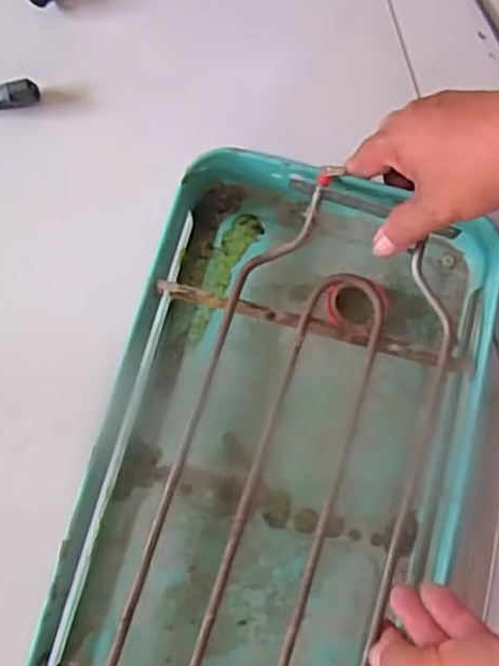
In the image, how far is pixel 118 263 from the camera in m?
0.59

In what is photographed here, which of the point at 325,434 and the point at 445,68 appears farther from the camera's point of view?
the point at 445,68

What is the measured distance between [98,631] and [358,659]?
16.6cm

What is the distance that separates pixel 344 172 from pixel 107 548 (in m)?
0.29

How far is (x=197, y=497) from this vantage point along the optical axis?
482 mm

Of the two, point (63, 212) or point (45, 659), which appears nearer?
point (45, 659)

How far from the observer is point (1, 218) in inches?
22.36

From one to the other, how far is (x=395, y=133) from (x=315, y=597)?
0.978ft

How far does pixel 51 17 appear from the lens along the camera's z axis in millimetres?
559

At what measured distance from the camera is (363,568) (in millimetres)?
477

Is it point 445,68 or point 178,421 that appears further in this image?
point 445,68

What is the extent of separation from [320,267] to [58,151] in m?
0.23

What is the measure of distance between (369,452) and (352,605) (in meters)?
0.10

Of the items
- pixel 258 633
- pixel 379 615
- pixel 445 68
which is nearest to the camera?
pixel 379 615

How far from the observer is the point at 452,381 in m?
0.47

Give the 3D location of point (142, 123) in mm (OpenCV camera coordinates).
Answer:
(-85, -168, 553)

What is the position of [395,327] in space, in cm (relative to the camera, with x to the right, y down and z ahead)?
(10.3, -0.5, 49.5)

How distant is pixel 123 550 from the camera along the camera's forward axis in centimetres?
48.2

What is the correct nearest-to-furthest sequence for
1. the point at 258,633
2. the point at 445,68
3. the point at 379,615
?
the point at 379,615
the point at 258,633
the point at 445,68

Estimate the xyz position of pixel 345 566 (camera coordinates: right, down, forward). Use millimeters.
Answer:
(63, 151, 476)

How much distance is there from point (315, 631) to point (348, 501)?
83 mm

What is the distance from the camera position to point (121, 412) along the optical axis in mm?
463

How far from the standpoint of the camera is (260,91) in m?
0.57
